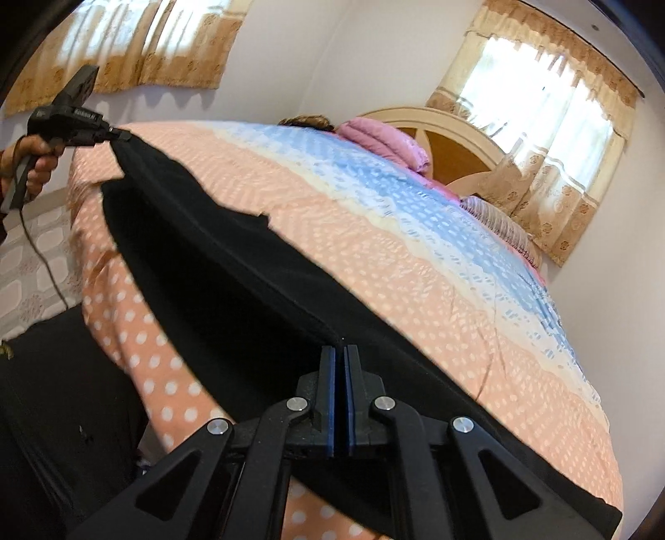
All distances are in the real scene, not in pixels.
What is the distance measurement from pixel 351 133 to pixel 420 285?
1.46 metres

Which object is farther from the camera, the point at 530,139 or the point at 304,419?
the point at 530,139

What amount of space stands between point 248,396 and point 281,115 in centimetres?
241.2

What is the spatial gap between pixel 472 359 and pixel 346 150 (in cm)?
110.5

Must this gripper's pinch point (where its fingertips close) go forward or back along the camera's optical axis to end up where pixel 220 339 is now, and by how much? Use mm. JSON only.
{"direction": "forward", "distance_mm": 47}

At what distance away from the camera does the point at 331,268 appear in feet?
0.99

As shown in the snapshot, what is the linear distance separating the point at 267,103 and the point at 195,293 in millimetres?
2182

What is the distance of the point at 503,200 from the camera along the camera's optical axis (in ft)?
4.67

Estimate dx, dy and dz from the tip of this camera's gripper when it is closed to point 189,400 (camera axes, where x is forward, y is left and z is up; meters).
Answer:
(0.016, 0.103, -0.044)

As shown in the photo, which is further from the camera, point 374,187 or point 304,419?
point 374,187

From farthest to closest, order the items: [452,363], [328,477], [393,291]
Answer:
[393,291], [452,363], [328,477]

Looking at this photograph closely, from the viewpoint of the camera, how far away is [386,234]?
18.40 inches

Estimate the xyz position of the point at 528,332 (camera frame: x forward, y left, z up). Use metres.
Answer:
(0.443, -0.432, -0.103)

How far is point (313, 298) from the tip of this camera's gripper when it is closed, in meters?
0.10

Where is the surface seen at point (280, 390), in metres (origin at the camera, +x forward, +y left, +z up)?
(0.158, 0.037, -0.070)

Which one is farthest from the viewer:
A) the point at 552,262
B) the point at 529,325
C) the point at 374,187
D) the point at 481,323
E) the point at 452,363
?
the point at 552,262

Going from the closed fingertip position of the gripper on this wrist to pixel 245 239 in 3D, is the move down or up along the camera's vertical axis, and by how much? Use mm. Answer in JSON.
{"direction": "up", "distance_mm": 83}

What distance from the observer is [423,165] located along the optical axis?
1441 millimetres

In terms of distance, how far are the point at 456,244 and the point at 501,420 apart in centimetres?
53.6

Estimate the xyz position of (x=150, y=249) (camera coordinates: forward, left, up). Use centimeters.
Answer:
(20.2, 18.2, 3.7)

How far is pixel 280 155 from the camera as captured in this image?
0.62 metres

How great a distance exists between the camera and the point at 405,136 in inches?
55.77

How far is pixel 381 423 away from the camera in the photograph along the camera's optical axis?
0.07m

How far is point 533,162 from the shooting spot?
1.20m

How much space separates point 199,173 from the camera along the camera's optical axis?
1.270 feet

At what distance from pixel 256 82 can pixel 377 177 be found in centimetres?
149.7
